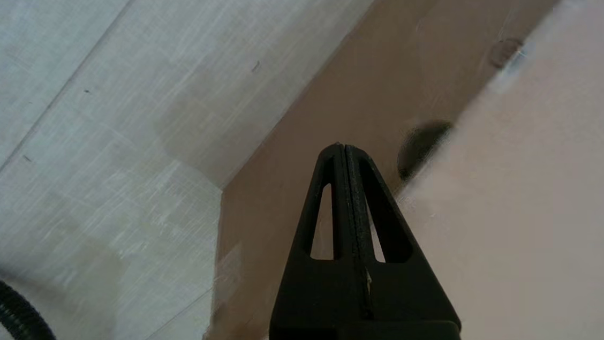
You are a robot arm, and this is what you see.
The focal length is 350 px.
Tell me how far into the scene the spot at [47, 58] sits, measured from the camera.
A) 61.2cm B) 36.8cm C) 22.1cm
C)
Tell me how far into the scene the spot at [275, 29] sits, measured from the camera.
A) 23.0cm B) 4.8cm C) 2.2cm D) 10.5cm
A)
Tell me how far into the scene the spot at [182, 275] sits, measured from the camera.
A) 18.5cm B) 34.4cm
B)
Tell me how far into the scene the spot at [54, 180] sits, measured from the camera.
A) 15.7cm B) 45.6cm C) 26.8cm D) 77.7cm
C)
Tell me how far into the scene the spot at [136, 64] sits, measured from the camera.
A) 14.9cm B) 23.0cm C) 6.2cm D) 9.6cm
B)
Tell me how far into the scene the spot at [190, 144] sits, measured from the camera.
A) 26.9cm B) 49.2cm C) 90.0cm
A)
